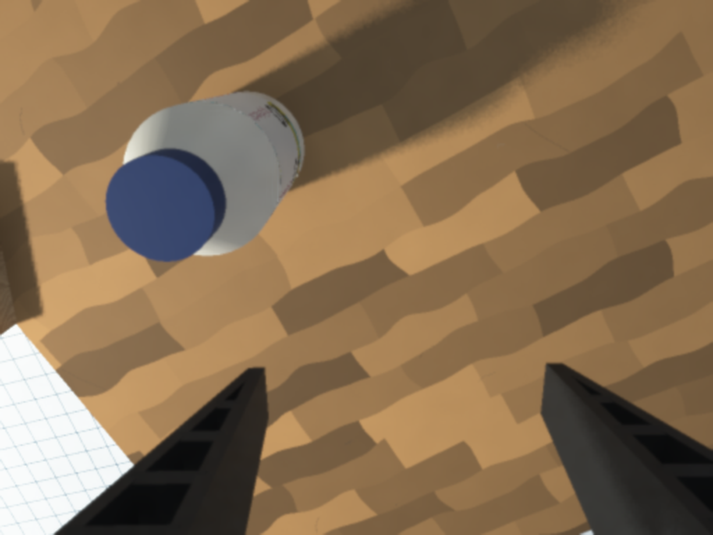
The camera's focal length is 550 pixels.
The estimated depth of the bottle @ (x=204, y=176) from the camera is 5.9 inches.
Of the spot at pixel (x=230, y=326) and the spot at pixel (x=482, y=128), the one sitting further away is the spot at pixel (x=230, y=326).
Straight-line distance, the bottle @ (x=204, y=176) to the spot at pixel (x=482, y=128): 5.9 inches.
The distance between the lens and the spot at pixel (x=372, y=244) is 10.9 inches.
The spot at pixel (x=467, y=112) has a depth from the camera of 10.0 inches.
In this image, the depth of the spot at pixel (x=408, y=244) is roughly 10.9 inches.
